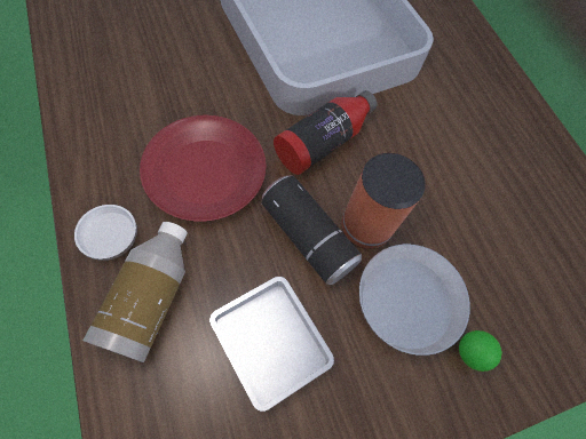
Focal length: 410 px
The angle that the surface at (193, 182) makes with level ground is 0°.
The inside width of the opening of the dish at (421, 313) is 123 millimeters.
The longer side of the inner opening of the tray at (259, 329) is 103 millimeters.
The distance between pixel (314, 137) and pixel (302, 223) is 117 millimeters.
